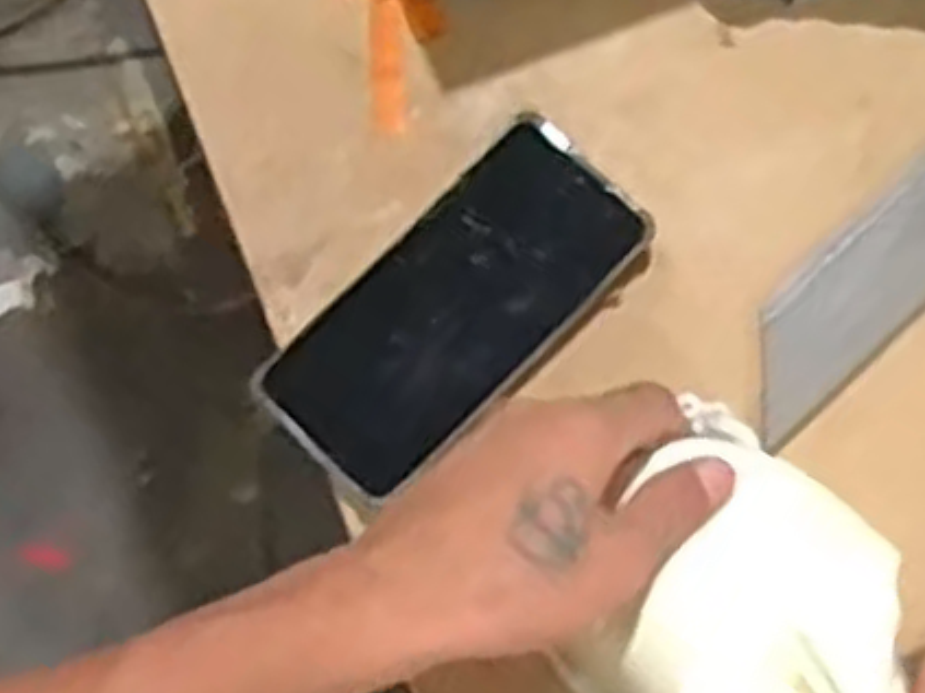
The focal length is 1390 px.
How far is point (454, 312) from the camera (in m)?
0.56
